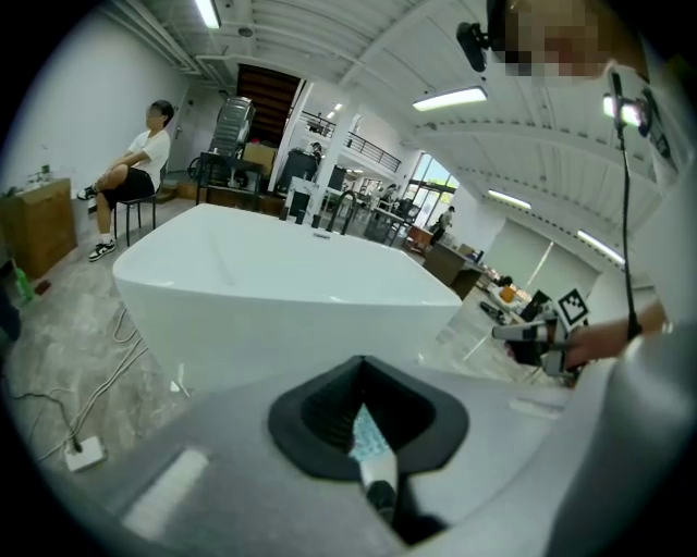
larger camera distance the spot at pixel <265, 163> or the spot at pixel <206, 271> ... The spot at pixel <265, 163>
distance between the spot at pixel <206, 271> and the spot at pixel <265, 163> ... 2.63 meters
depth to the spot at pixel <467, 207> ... 5.06 meters
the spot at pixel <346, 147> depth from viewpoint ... 6.83 meters
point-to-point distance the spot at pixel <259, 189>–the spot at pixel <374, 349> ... 3.33 meters
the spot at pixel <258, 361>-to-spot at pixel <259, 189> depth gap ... 2.20 meters
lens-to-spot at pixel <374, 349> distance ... 0.68 meters
